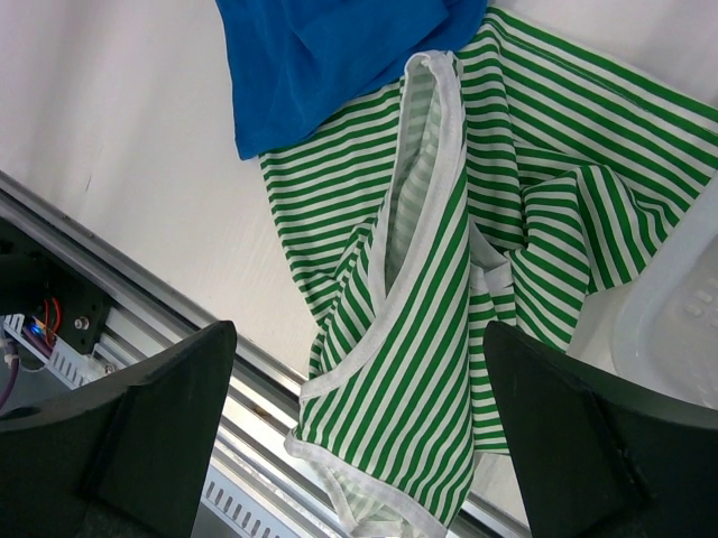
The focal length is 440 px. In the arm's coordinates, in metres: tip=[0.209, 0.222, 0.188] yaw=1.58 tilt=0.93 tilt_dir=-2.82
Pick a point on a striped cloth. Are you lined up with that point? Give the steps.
Striped cloth: pixel (509, 182)
Going straight down, the gripper lands at: (434, 305)
Gap right in the image ≈ 0.040 m
Gap up in the image ≈ 0.075 m
Image right, in the arm's axes = (cos(yaw), sin(yaw)) = (cos(1.58), sin(1.58)) = (-0.009, 1.000)
Image up, in the arm's axes = (-sin(yaw), cos(yaw)) = (-1.000, -0.009)
Move = gap right × image right + gap up × image up = 0.040 × (-0.009, 1.000) + 0.075 × (-1.000, -0.009) = (-0.075, 0.039) m
Goal = tip + move = (0.209, 0.222) + (-0.075, 0.039) = (0.134, 0.261) m
Length of the move = √((-0.075)² + 0.039²) = 0.085 m
Lined up (within 0.02 m)? 0.085 ≥ 0.02, so no
